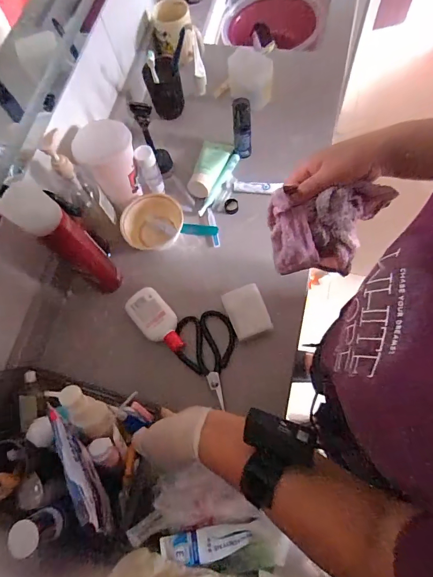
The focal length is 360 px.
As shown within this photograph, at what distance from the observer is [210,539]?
0.45m

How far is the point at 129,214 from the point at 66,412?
14.24 inches

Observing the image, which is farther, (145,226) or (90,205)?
(145,226)

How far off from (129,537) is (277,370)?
30.9 cm

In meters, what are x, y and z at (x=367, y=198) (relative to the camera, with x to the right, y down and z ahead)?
(0.192, -0.114, 0.459)

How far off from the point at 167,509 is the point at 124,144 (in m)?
0.54

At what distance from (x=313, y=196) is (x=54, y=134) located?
38.0 centimetres

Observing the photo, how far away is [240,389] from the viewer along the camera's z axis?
1.928 ft

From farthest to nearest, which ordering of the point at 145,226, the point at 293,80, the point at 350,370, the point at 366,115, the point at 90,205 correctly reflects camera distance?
the point at 366,115 → the point at 293,80 → the point at 145,226 → the point at 90,205 → the point at 350,370

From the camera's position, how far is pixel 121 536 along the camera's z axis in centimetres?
42.1

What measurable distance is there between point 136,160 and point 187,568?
0.59 m

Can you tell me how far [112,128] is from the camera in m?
0.59

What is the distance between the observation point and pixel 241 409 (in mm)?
570

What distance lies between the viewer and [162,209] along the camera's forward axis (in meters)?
0.69

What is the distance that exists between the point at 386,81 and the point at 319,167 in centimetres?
205.5

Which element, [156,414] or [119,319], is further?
[119,319]

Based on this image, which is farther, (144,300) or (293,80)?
(293,80)

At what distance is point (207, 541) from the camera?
45.1cm

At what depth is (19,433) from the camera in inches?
20.73

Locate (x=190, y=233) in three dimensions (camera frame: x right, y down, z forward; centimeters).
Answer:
(-4.9, -10.4, 68.9)

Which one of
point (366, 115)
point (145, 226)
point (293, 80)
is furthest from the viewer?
point (366, 115)

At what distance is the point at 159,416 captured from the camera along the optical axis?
523 mm

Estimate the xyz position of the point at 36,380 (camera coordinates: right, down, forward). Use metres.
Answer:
(-0.282, 0.145, 0.567)
